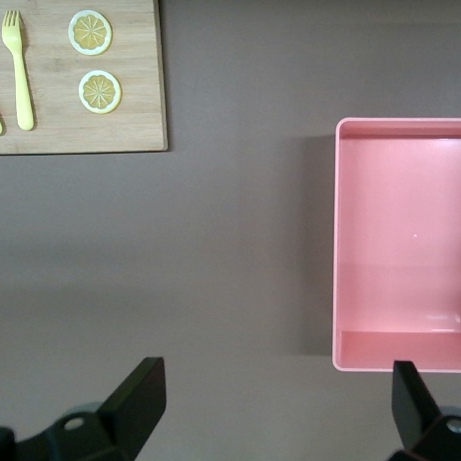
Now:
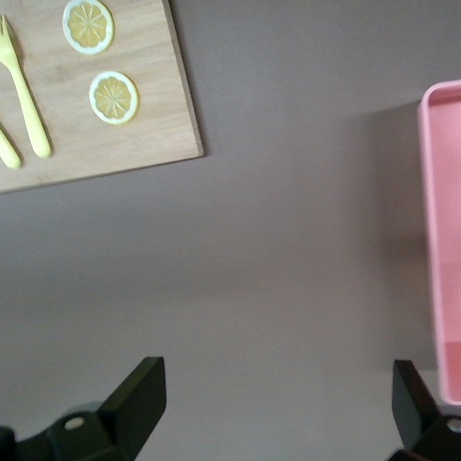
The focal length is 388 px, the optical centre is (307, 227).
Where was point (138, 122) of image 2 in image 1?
[116, 114]
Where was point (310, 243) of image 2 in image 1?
[244, 234]
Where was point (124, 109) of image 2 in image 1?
[107, 102]
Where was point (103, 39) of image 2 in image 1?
[100, 45]
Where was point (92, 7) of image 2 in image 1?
[96, 20]
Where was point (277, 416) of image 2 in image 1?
[195, 389]
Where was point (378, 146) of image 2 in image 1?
[307, 163]
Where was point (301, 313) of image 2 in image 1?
[229, 294]
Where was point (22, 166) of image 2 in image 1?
[3, 134]
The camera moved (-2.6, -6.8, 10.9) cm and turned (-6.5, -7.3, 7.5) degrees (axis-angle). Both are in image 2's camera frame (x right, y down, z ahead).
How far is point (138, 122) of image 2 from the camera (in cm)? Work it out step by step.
In image 1: (116, 114)
Lens distortion: small
Corrected for the turn = (116, 114) rotated by (6.5, 7.3, -7.5) degrees = (153, 95)
Disparity in y = 95 - 122 = -27 px
Pixels from centre = 95 - 227 = -132 px
Depth = (focal length * move down - pixels from centre * move ahead) / disparity = (388 * (-6.8) - (-132) * 10.9) / (-27) = (-2638.4 - (-1438.8)) / (-27) = -1199.6 / (-27) = 44.4 cm
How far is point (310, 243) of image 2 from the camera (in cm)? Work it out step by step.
In image 1: (244, 234)
Lens distortion: small
Corrected for the turn = (244, 234) rotated by (6.5, 7.3, -7.5) degrees = (292, 195)
Disparity in y = 195 - 243 = -48 px
Pixels from centre = 195 - 227 = -32 px
Depth = (focal length * move down - pixels from centre * move ahead) / disparity = (388 * (-6.8) - (-32) * 10.9) / (-48) = (-2638.4 - (-348.8)) / (-48) = -2289.6 / (-48) = 47.7 cm
